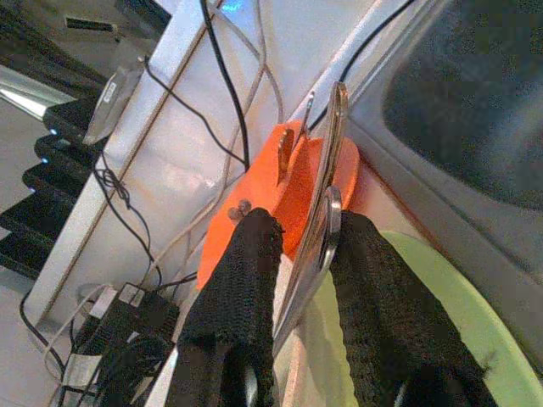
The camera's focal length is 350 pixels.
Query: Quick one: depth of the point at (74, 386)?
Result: 49.4 cm
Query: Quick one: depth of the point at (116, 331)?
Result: 52.7 cm
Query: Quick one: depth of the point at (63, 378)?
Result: 49.9 cm
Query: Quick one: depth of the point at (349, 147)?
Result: 32.1 cm
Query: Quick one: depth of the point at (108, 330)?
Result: 52.8 cm
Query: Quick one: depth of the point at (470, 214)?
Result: 16.5 cm
